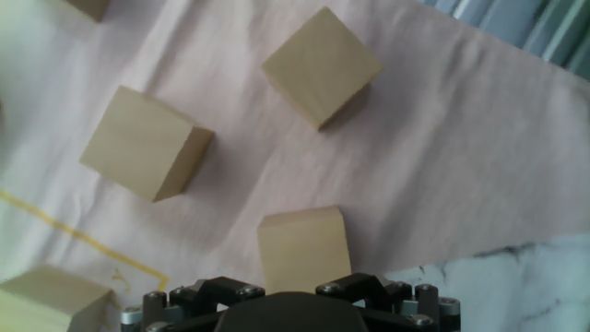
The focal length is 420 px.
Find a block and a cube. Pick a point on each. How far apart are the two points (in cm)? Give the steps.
Block: pixel (323, 65), depth ≈ 27.8 cm
Cube: pixel (301, 236), depth ≈ 28.3 cm
Difference in the image plane ≈ 11.5 cm
Depth difference = 28.3 - 27.8 = 0.5 cm
Distance = √(difference in the image plane² + depth difference²) = √(11.5² + 0.5²) = 11.5 cm
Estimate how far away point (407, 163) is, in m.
0.34
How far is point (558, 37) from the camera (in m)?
0.34
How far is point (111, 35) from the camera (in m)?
0.34
